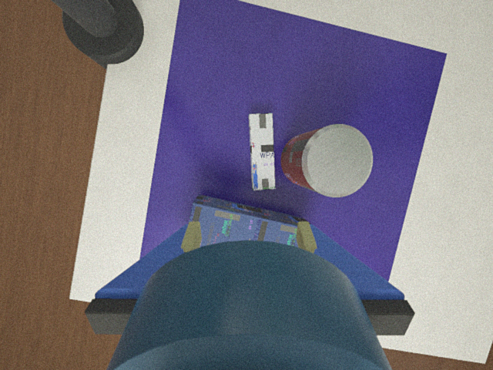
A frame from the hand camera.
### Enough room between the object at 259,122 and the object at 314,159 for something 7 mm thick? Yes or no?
yes

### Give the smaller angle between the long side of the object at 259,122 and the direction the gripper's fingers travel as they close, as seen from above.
87 deg

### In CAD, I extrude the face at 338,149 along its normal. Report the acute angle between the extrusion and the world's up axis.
0 deg

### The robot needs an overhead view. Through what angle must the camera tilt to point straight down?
8 deg

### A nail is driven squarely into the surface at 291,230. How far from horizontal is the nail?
90 deg

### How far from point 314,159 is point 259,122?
112 mm

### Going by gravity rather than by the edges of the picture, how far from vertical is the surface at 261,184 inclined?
90 deg

